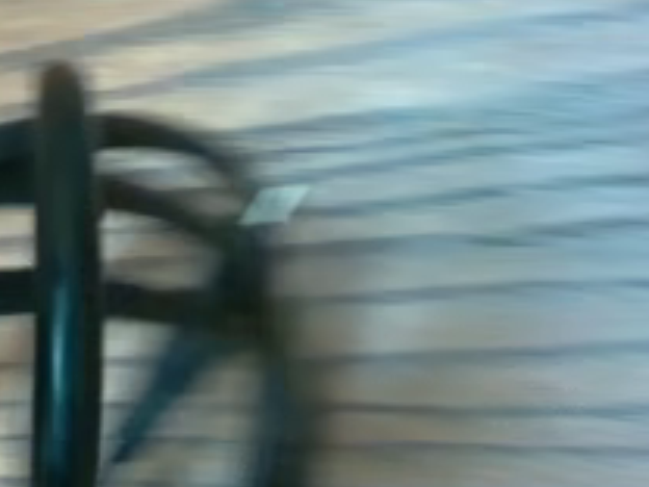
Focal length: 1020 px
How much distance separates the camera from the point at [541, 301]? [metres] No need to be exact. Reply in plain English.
Measured from the camera, the point at [541, 301] is 0.18 meters away.

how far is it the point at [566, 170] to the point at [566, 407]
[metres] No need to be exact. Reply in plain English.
The Euclidean distance from the point at [566, 170] to the point at [566, 407] measures 0.04 meters.

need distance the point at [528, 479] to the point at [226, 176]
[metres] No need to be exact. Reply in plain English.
A string stretched from the point at [528, 479] to the point at [226, 176] would measure 0.07 meters.

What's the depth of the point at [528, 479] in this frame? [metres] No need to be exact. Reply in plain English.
The camera is separated from the point at [528, 479] by 0.17 meters.

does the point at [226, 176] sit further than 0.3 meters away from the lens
no

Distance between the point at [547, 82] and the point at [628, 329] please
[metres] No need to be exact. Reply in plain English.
Measured point to point, the point at [547, 82] and the point at [628, 329] are 0.04 meters apart.

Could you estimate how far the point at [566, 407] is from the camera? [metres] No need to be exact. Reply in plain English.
From where the picture was taken, the point at [566, 407] is about 0.17 meters away.

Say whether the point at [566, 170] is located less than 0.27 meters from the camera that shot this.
yes

